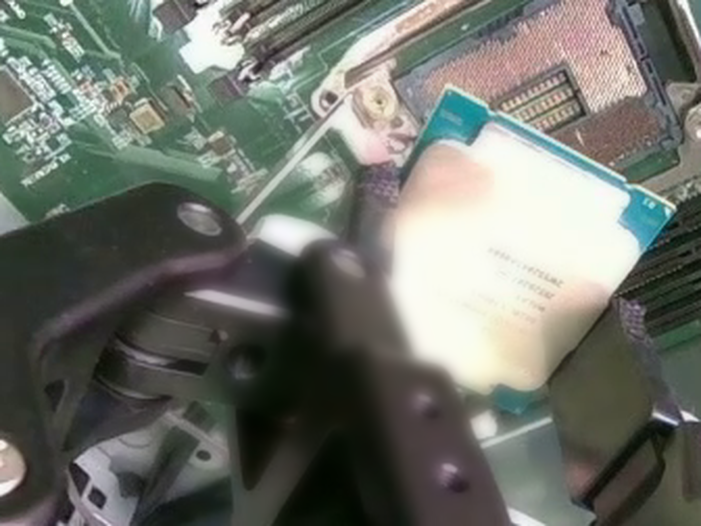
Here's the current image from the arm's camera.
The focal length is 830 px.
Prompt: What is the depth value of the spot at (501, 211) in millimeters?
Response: ~143 millimetres

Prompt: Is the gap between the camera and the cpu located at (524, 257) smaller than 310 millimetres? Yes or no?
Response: yes

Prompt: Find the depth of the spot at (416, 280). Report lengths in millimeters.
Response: ~151 millimetres

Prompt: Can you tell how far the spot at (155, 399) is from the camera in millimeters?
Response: ~107 millimetres

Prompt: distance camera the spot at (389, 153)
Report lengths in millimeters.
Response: ~217 millimetres

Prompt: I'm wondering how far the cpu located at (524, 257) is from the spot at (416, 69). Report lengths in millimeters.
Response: ~80 millimetres

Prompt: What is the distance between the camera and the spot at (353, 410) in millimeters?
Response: ~86 millimetres

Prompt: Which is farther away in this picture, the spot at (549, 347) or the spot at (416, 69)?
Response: the spot at (416, 69)

